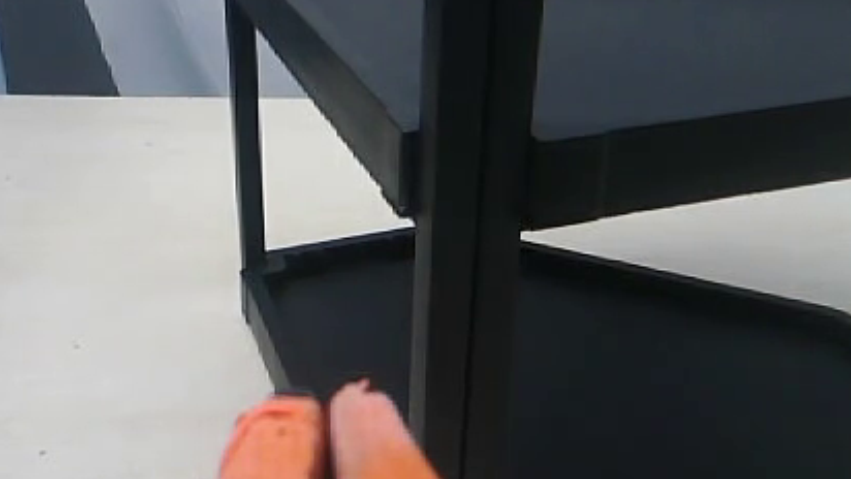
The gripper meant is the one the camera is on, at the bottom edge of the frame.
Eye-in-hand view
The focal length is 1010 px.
end effector lateral offset to the rack @ (484, 112) = 3 cm right
required vertical fingertip shift to the rack @ (484, 112), wrist frame = 1 cm up
